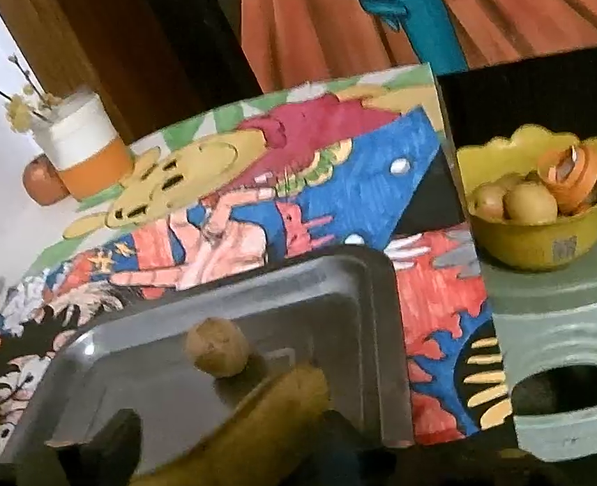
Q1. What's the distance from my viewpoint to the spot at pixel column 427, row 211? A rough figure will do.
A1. 26 cm

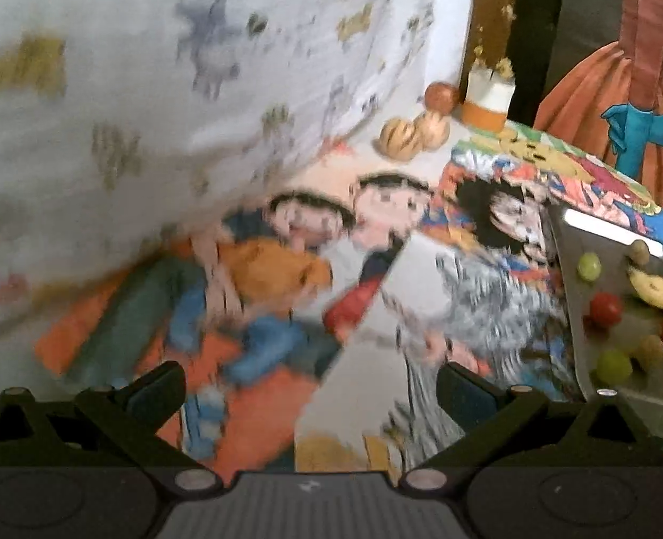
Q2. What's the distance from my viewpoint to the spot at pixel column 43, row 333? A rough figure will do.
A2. 19 cm

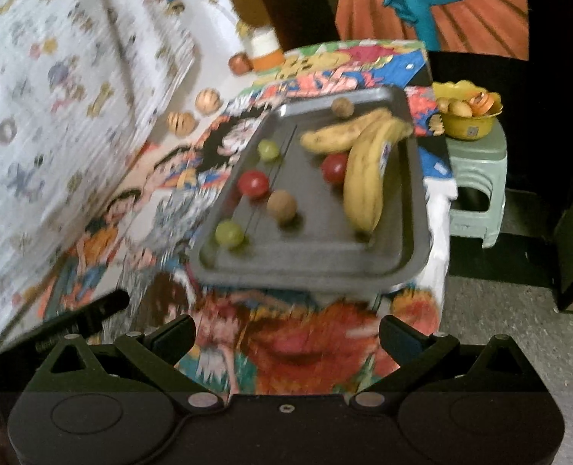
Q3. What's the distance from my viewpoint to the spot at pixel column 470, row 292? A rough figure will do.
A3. 71 cm

